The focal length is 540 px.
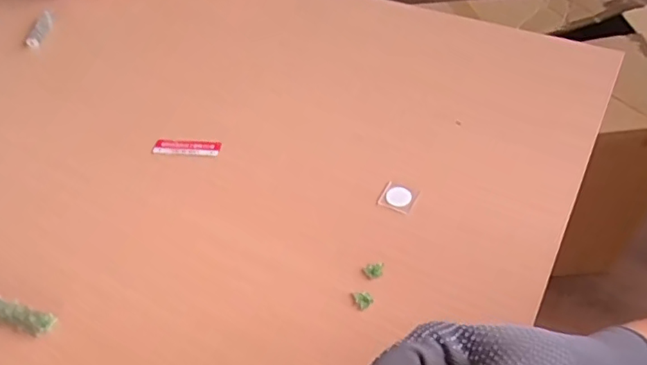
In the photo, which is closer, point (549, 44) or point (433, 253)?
point (433, 253)

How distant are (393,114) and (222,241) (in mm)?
229

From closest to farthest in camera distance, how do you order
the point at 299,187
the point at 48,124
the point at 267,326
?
1. the point at 267,326
2. the point at 299,187
3. the point at 48,124

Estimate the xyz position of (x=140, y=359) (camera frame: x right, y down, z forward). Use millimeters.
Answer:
(-138, 134, 408)

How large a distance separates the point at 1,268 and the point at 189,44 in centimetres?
34.6

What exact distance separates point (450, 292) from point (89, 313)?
0.290 meters

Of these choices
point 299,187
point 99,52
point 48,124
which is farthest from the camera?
point 99,52

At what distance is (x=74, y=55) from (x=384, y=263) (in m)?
0.487

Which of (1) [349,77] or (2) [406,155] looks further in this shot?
(1) [349,77]

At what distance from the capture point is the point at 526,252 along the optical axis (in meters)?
0.446

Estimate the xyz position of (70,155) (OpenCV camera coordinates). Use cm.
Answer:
(-26.5, -2.8, 56.4)

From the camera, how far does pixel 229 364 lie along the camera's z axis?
1.318 feet

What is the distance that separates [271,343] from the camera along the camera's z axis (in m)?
0.409

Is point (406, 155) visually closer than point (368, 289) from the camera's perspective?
No

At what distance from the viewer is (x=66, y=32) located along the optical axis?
0.708m

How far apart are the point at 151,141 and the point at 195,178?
7.8cm

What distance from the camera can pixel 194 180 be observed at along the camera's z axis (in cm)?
52.3

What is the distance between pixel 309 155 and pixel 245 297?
171 mm

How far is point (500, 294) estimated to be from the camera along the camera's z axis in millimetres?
421

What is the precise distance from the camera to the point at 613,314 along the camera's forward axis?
119.8cm

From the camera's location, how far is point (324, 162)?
1.781 ft

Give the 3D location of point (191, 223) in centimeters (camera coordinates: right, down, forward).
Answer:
(-12.1, 3.7, 49.2)

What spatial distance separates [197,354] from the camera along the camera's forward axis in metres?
0.410
